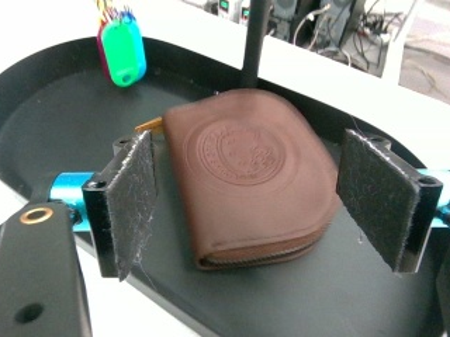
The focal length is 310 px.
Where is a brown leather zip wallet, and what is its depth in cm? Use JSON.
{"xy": [252, 174], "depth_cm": 15.9}
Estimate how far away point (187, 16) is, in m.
0.359
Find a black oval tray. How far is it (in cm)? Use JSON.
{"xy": [31, 120], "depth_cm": 21.7}
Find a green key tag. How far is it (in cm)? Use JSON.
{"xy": [121, 54], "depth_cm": 21.1}
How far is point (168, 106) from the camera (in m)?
0.234
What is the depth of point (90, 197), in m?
0.075
